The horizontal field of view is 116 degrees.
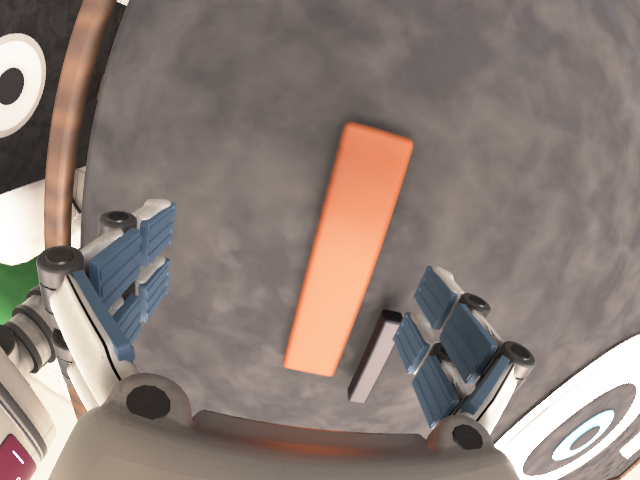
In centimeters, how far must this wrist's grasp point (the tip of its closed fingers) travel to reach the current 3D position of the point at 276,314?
13.0

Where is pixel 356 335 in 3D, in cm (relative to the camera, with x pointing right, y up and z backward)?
(3.3, -8.5, -27.3)

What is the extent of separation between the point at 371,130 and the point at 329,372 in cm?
21.0

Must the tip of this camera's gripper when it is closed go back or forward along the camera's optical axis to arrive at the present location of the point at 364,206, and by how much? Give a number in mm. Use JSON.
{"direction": "forward", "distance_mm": 70}

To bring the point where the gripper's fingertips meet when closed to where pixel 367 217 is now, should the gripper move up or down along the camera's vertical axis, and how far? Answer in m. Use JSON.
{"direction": "up", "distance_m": 0.035}

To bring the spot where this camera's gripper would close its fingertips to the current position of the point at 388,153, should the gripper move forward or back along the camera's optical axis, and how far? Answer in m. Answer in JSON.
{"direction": "forward", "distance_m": 0.056}

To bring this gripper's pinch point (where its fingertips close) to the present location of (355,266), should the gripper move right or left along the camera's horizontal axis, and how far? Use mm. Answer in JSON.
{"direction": "right", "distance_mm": 38}

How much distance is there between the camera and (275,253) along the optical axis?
9.67 inches

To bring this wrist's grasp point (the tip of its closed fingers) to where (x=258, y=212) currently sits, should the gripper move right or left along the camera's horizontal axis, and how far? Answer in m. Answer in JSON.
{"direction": "left", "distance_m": 0.034}

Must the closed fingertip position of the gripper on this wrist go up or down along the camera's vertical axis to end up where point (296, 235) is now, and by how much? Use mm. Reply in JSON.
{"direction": "up", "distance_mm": 22}

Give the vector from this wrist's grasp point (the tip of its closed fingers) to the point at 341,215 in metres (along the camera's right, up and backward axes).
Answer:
(0.027, 0.036, -0.073)

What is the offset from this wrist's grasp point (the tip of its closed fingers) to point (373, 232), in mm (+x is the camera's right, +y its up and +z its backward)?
(50, 24, -77)

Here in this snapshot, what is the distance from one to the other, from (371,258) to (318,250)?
0.04 m

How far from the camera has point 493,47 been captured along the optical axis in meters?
0.18

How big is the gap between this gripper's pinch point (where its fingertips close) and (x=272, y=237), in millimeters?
99

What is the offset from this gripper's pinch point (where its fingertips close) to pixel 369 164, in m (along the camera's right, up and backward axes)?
(0.045, 0.070, -0.059)

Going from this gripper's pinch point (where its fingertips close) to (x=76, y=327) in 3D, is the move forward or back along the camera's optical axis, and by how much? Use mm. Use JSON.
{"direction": "back", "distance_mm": 93}

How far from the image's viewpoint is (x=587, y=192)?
21.5cm

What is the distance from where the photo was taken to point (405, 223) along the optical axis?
233 mm
